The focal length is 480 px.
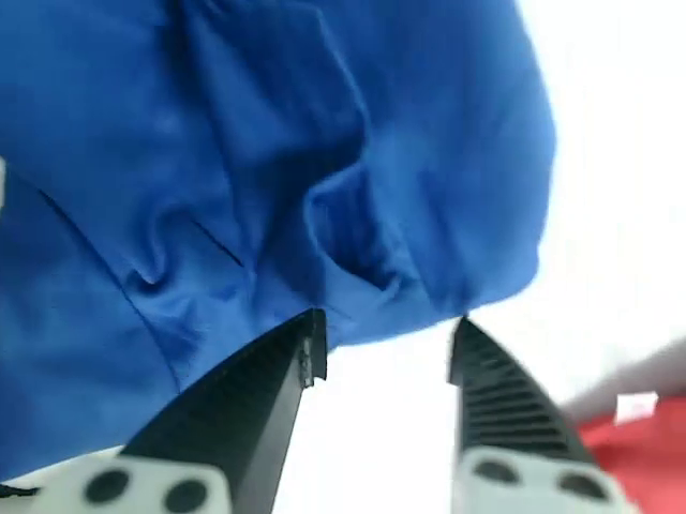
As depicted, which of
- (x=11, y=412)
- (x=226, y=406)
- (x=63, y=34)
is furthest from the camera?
(x=11, y=412)

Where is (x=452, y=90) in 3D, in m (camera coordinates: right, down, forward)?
(0.032, -0.054, 0.157)

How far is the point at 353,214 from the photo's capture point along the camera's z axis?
168 millimetres

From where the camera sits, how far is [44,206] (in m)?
0.16

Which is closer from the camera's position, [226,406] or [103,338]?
[226,406]

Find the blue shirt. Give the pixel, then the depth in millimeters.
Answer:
(269,162), 164 millimeters

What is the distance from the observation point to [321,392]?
19.6cm

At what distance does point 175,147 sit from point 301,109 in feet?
0.14

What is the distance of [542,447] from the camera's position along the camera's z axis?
8.3cm

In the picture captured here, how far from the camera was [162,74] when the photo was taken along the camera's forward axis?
6.14 inches

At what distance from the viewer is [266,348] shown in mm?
118

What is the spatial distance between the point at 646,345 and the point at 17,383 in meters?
0.25

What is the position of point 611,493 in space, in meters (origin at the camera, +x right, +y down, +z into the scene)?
(0.039, 0.036, 0.073)

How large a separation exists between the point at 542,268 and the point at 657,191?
0.05 m

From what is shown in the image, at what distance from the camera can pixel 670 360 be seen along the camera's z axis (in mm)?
205

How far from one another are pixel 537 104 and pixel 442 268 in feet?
0.21

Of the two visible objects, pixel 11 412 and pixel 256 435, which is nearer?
pixel 256 435

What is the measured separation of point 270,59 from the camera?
0.507ft
